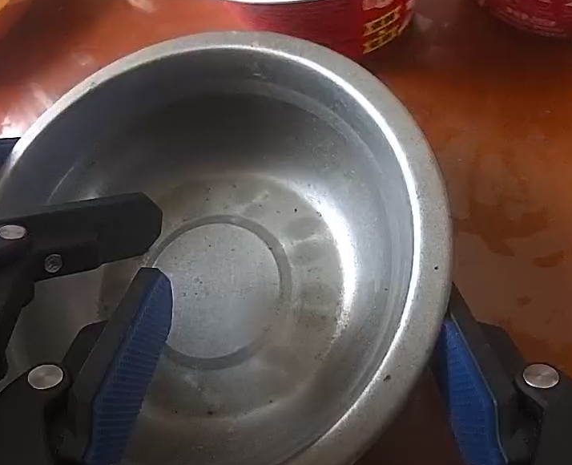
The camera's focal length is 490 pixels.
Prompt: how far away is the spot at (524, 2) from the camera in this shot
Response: Maybe 15.7 cm.

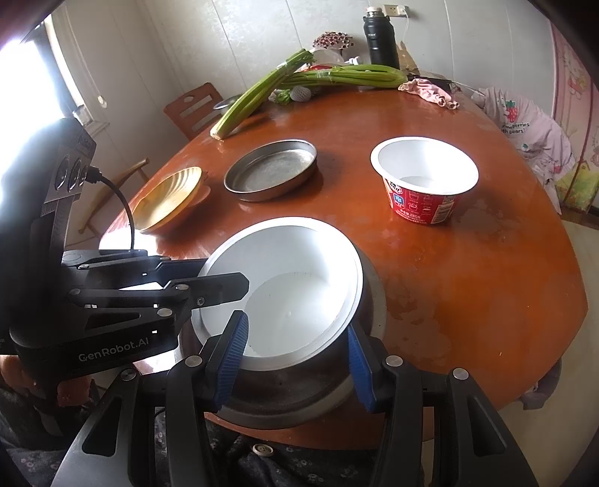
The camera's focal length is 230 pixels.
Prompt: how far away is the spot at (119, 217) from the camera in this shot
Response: Maybe 43.4 cm.

